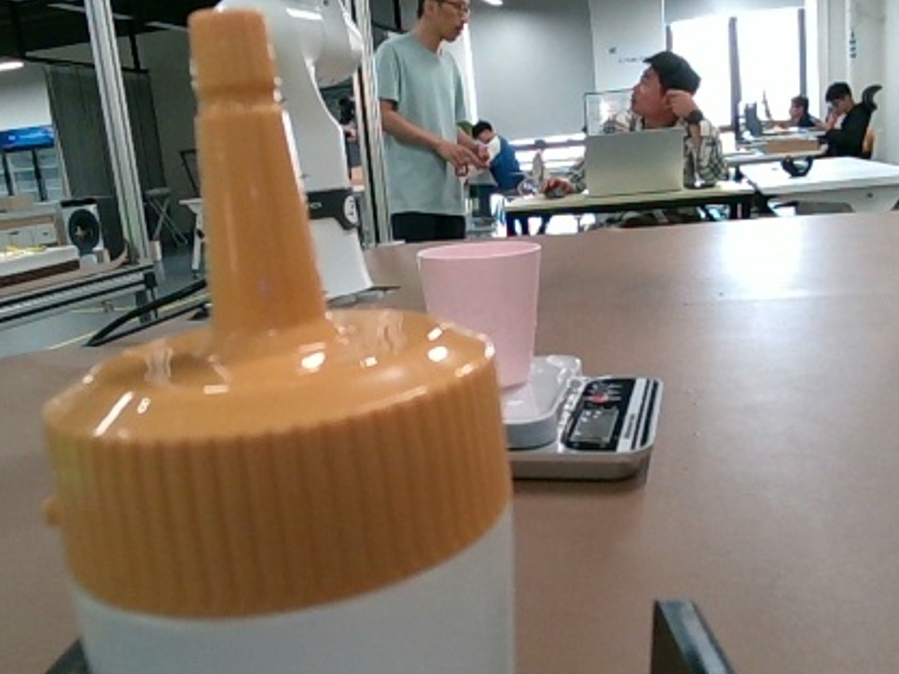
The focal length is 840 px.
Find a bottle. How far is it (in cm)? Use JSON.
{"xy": [294, 610], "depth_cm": 7.9}
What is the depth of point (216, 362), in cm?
8.9
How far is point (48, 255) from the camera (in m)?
1.922
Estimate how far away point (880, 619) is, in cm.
30.5
